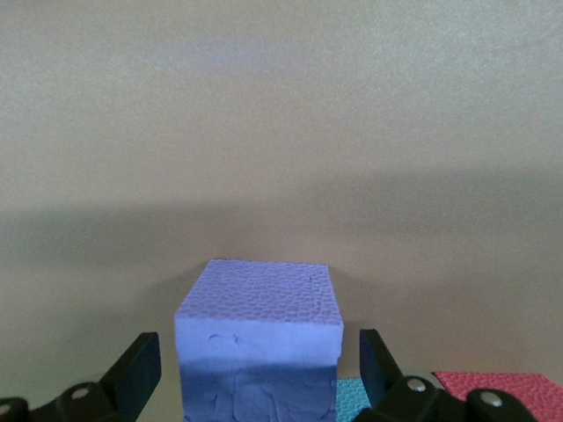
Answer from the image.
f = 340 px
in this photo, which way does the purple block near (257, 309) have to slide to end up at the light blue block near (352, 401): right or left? right
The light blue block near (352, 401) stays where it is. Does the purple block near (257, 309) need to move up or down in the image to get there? down
